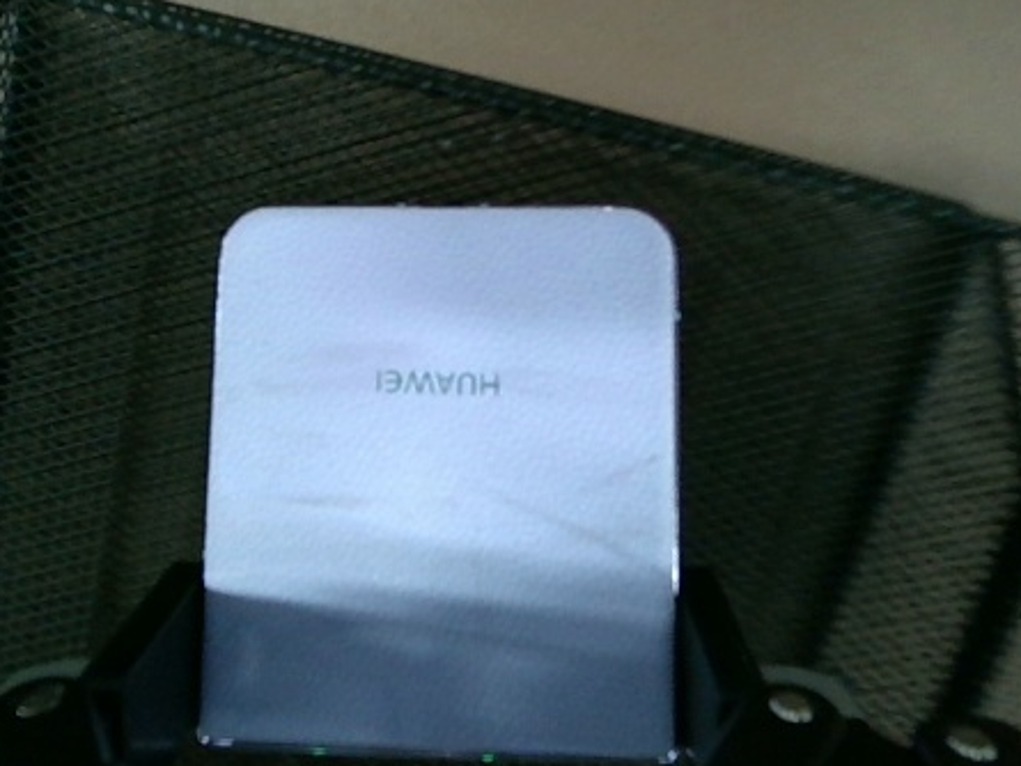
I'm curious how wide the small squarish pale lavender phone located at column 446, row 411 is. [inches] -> around 3.0in
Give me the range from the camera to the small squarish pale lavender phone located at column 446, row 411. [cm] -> around 14.6cm
